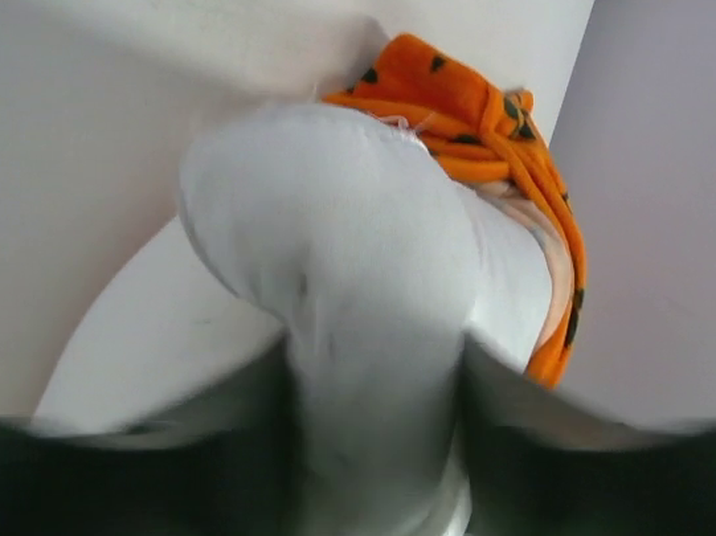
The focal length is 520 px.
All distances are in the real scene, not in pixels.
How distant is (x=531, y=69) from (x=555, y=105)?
13.7 cm

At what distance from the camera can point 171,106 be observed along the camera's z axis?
11.75 inches

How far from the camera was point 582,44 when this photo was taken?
82.0 centimetres

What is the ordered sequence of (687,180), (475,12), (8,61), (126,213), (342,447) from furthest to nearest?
(687,180)
(475,12)
(126,213)
(8,61)
(342,447)

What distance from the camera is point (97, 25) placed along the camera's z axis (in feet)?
0.833

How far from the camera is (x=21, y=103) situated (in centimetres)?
24.3

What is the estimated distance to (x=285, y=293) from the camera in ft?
0.387

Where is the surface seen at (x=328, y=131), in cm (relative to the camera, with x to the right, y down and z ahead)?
(-0.8, -3.4, 12.9)

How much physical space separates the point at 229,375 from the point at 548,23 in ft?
2.243

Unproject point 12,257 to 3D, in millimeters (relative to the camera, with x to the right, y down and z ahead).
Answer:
(-176, -5, 267)

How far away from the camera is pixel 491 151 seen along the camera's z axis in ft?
1.061

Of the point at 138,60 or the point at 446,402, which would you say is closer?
the point at 446,402

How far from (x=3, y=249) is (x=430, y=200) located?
9.34 inches

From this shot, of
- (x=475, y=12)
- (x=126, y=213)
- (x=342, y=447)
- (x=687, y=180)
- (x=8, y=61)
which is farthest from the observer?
(x=687, y=180)

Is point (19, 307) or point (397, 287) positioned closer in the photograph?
point (397, 287)

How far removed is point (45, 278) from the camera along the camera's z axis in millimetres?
283

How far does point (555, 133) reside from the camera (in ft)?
2.824

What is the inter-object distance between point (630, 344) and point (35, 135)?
0.851 meters

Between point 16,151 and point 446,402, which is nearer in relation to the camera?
point 446,402

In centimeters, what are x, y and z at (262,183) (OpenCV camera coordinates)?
(-2.3, -2.0, 12.4)

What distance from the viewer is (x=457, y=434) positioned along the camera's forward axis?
0.123 meters

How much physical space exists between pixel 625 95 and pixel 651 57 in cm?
6.4

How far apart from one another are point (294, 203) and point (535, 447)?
7.8cm
